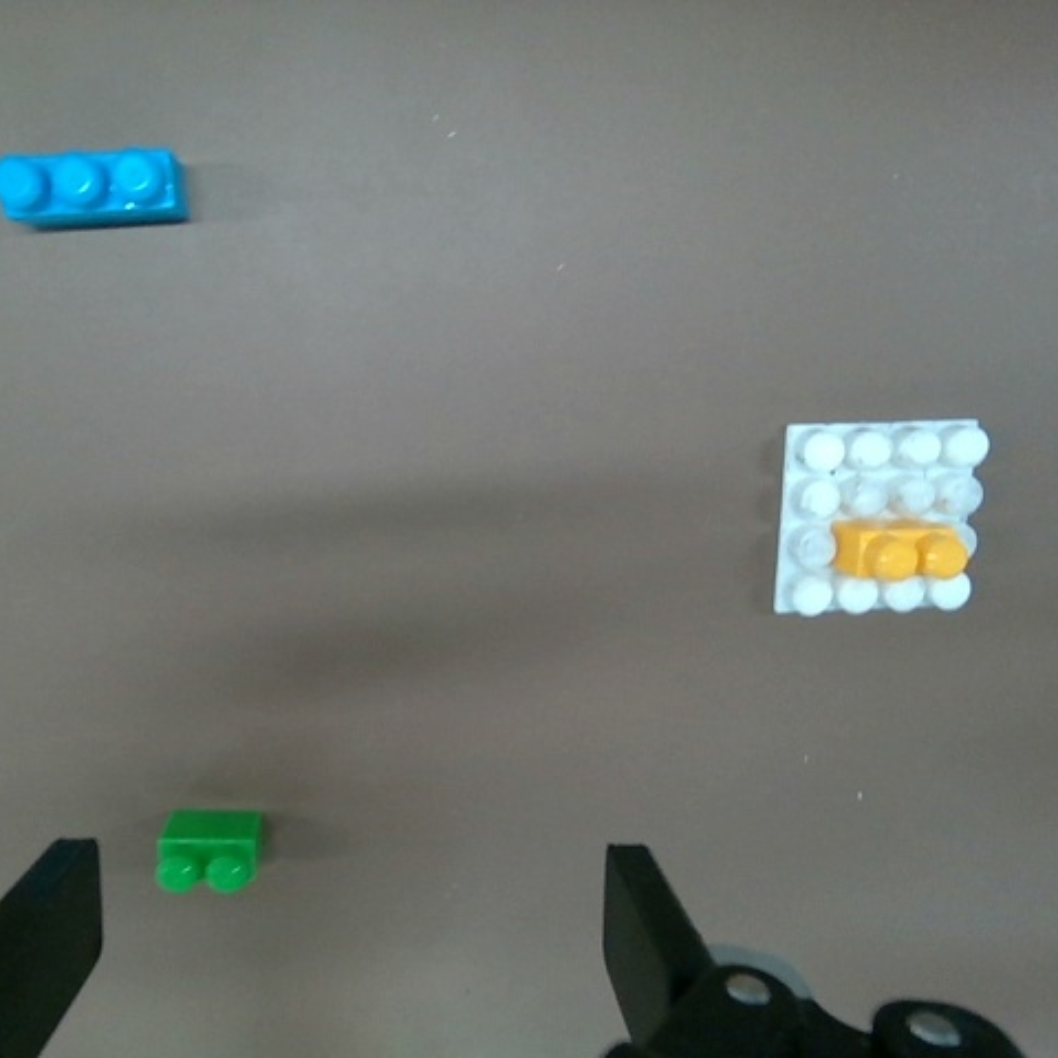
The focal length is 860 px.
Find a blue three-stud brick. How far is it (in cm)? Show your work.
Location: (82, 188)
Edge pixels: (86, 153), (90, 225)
Apparent span = √((90 − 86)² + (225 − 153)²) = 72 px
Actual span ≈ 3.9 cm
Depth = focal length × actual span / apparent span = 860 × 3.9 / 72 = 46.6 cm
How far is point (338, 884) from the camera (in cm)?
61.3
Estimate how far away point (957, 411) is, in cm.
55.9
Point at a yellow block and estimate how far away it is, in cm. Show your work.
Location: (871, 549)
Edge pixels: (901, 521), (901, 578)
Apparent span = 578 − 521 = 57 px
Actual span ≈ 3.6 cm
Depth = focal length × actual span / apparent span = 860 × 3.6 / 57 = 54.3 cm
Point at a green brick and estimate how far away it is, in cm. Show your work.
Location: (214, 847)
Edge pixels: (160, 849), (259, 853)
Apparent span = √((259 − 160)² + (853 − 849)²) = 99 px
Actual span ≈ 6.5 cm
Depth = focal length × actual span / apparent span = 860 × 6.5 / 99 = 56.5 cm
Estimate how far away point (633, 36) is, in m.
0.498
